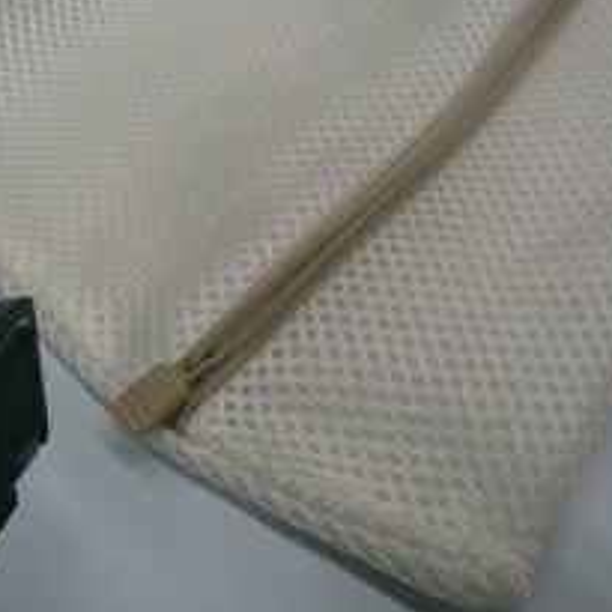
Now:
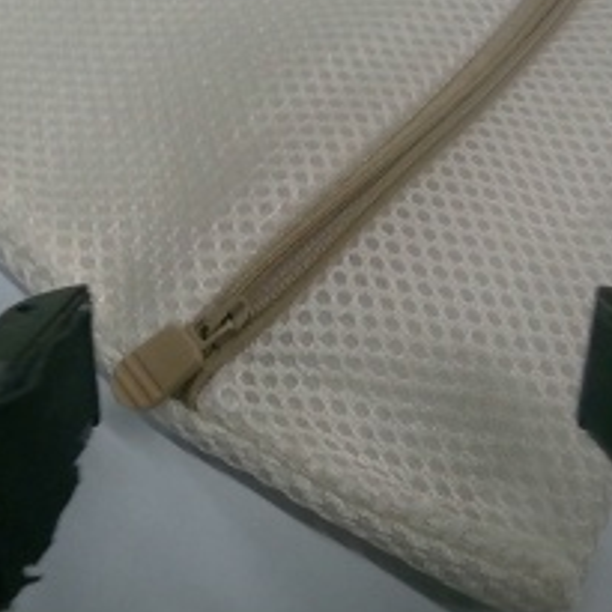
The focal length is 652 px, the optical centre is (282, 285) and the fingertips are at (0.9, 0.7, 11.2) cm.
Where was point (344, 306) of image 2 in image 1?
[312, 341]
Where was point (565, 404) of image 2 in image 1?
[512, 417]
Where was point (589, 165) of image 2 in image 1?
[535, 209]
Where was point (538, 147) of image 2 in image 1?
[488, 197]
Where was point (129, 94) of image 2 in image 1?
[138, 180]
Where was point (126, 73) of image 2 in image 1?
[137, 164]
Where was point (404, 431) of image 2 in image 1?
[367, 447]
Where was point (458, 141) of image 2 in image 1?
[415, 198]
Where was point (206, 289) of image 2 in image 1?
[194, 333]
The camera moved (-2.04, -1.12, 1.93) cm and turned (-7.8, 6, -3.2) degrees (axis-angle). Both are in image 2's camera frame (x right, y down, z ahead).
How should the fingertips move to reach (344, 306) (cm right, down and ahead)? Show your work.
Match in image 1: (312, 341)
Lens distortion: small
Without the rotation = (312, 341) rotated by (7.8, -6, 3.2) degrees = (243, 252)
Shift in x = 243 − 344 = -101 px
Pixels from centre = 243 − 282 = -39 px
Depth = (focal length × move right − pixels from centre × move ahead) / shift = (652 × (-2.04) − (-39) × 1.93) / (-101) = (-1330.08 − (-75.27)) / (-101) = -1254.81 / (-101) = 12.4 cm
Right of the camera = (x − centre x) × depth / focal length = (344 − 282) × 12.4 / 652 = 1.2 cm
Down from the camera = (y − centre y) × depth / focal length = (306 − 285) × 12.4 / 652 = 0.4 cm
From the fingertips = (right, down, depth) − fingertips = (1.2, 0.4, 12.4) − (0.9, 0.7, 11.2) = (0.3, -0.3, 1.2) cm
Would closing now pinch that exact spot? maybe
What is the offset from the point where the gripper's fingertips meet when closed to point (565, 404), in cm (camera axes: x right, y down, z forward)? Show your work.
Match in image 1: (512, 417)
Lens distortion: small
Without the rotation = (512, 417) rotated by (7.8, -6, 3.2) degrees = (429, 334)
Shift in x = 429 − 565 = -136 px
Pixels from centre = 429 − 282 = 147 px
Depth = (focal length × move right − pixels from centre × move ahead) / shift = (652 × (-2.04) − 147 × 1.93) / (-136) = (-1330.08 − 283.71) / (-136) = -1613.79 / (-136) = 11.9 cm
Right of the camera = (x − centre x) × depth / focal length = (565 − 282) × 11.9 / 652 = 5.2 cm
Down from the camera = (y − centre y) × depth / focal length = (404 − 285) × 11.9 / 652 = 2.2 cm
From the fingertips = (right, down, depth) − fingertips = (5.2, 2.2, 11.9) − (0.9, 0.7, 11.2) = (4.3, 1.5, 0.7) cm
Would closing now pinch that exact spot? maybe
